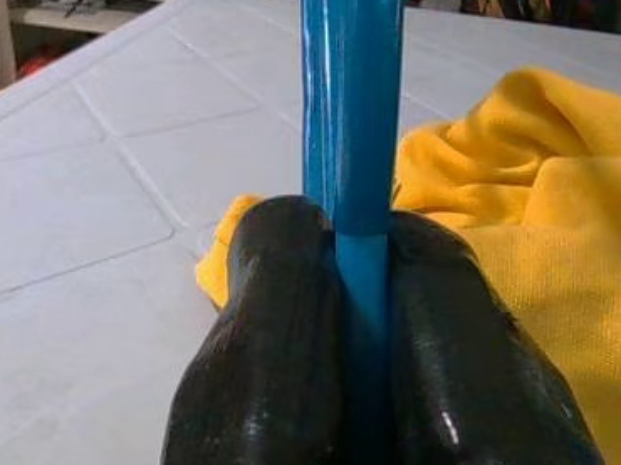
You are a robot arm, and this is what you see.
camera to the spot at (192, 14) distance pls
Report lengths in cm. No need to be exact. Roughly 67 cm.
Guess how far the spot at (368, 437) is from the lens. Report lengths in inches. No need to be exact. About 3 in.
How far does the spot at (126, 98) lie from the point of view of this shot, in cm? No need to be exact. Depth: 45 cm.
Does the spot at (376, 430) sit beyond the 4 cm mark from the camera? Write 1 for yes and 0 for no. 1
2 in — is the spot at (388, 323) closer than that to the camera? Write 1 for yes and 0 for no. 0
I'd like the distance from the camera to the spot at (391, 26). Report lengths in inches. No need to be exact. That's 3 in.
